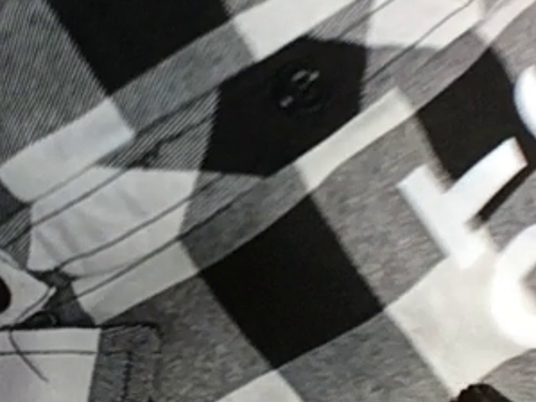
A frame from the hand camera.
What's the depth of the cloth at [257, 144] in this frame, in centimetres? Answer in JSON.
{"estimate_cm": 15}
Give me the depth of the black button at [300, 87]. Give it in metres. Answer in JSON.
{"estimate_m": 0.15}
